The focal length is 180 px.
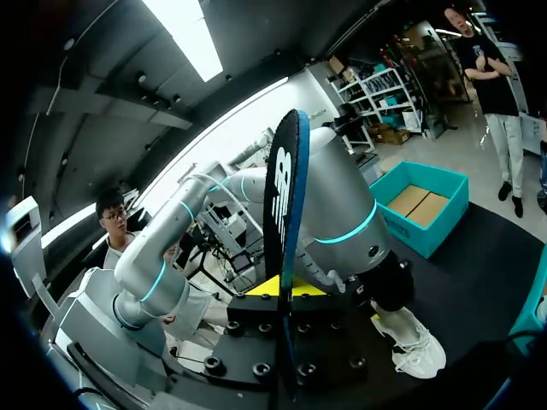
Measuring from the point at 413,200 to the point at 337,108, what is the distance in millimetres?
4538

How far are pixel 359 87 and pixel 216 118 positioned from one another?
376.0 centimetres

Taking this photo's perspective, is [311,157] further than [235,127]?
No

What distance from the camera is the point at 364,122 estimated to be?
13.438 feet

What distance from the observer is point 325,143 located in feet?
0.558

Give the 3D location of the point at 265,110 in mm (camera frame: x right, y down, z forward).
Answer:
(-564, -2598, 4155)

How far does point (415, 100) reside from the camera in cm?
208.2

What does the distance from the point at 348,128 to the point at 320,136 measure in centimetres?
347.8

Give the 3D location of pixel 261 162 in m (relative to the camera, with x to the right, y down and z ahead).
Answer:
(-0.644, -1.182, 4.334)

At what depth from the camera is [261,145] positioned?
1530 millimetres

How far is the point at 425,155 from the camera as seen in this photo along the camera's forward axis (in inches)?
81.24

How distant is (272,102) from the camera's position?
411.0 cm

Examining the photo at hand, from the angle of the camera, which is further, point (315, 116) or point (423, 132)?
point (315, 116)

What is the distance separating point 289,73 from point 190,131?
10.348 feet

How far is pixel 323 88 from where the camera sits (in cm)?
403.6

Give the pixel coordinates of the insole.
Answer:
(282, 248)

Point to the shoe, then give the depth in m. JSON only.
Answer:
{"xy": [412, 340], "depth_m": 0.261}

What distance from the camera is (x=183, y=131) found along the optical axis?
3.963 m

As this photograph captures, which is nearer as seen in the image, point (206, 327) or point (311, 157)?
point (311, 157)
